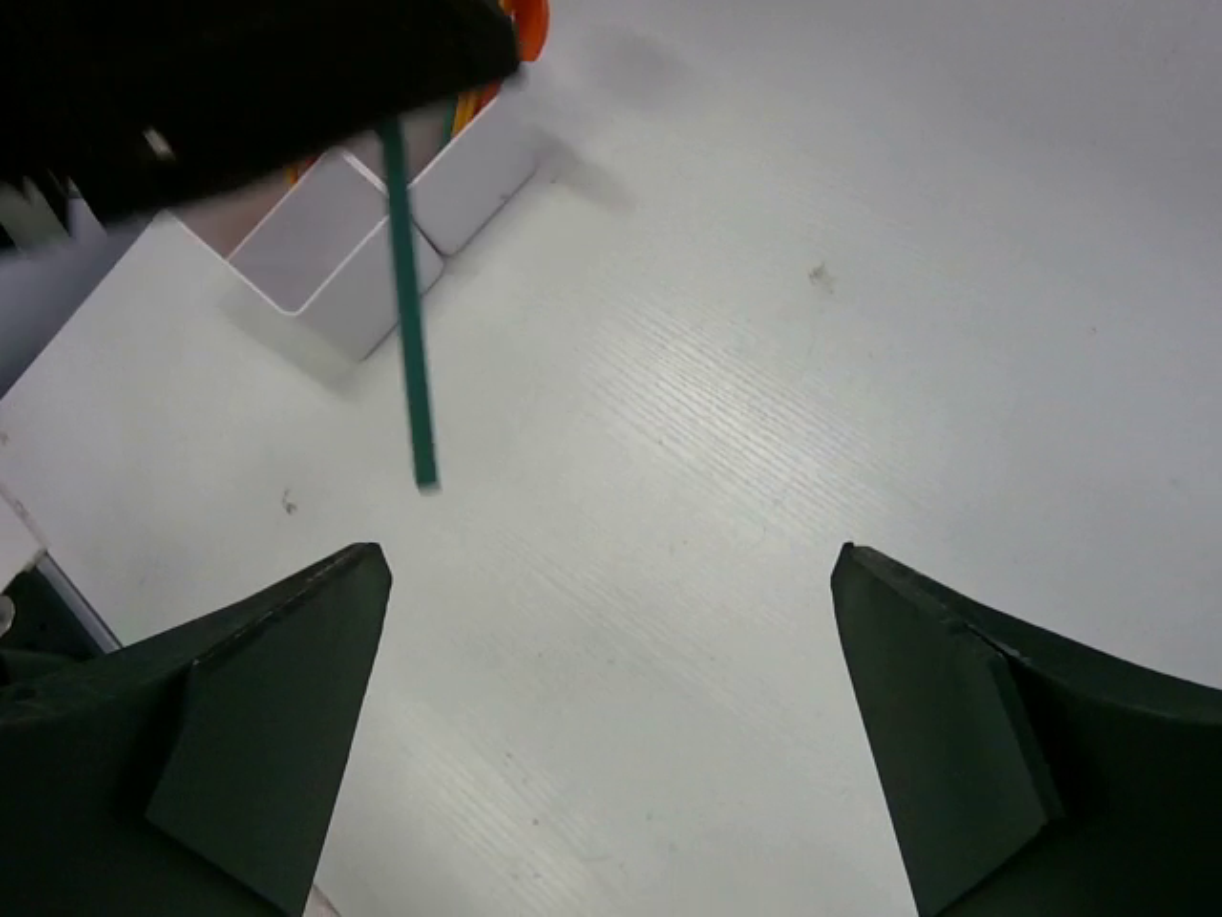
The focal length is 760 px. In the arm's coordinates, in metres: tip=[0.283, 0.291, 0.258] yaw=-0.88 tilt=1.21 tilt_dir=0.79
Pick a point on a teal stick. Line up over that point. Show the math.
Teal stick: at (392, 134)
Where the gripper would land: (735, 658)
Offset right in the image ≈ -0.033 m
Offset up in the image ≈ 0.078 m
Image right, in the arm's axes = (cos(yaw), sin(yaw)) = (cos(-0.88), sin(-0.88)) = (0.637, -0.771)
Image up, in the arm's axes = (-sin(yaw), cos(yaw)) = (0.771, 0.637)
Move = offset right × image right + offset up × image up = -0.033 × (0.637, -0.771) + 0.078 × (0.771, 0.637) = (0.039, 0.075) m
New position = tip + move = (0.283, 0.291) + (0.039, 0.075) = (0.322, 0.366) m
Distance to move = √(0.039² + 0.075²) = 0.085 m
Already lined up (within 0.02 m)? 0.085 ≥ 0.02, so no
